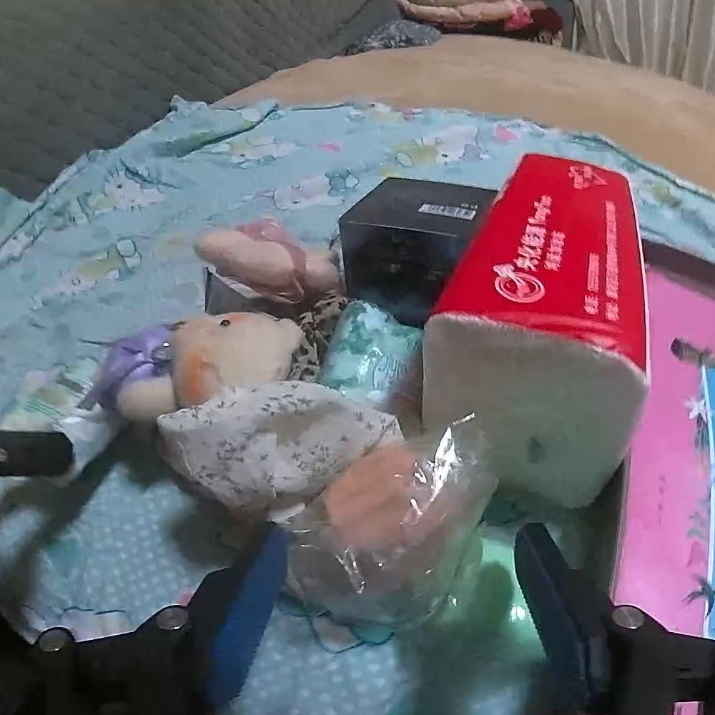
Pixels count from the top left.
Estimate the true distance between the speckled white cloth at (268, 446) and the black box at (407, 234). A rough figure will do. Looks like 136 mm.
Can you estimate how wide the speckled white cloth at (268, 446) actually is? A rough figure will do. That'd be about 37 mm.
